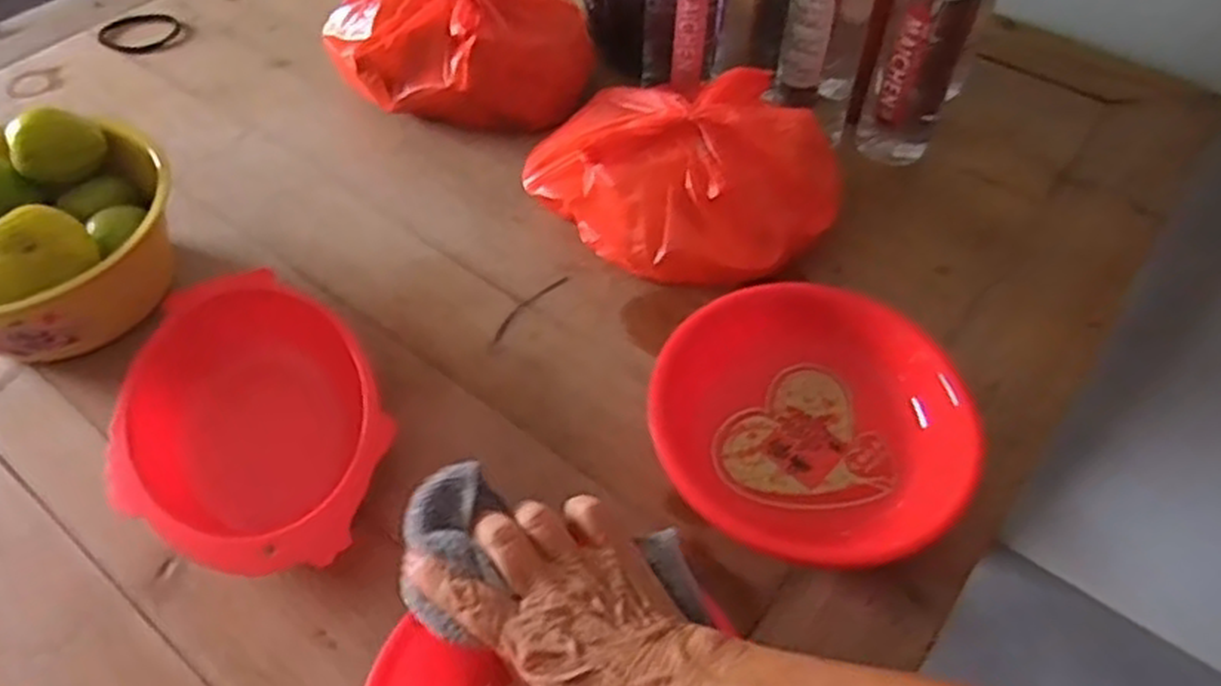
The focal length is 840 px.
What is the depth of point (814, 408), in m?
0.486
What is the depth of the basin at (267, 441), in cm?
50.3
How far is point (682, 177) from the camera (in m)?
0.581
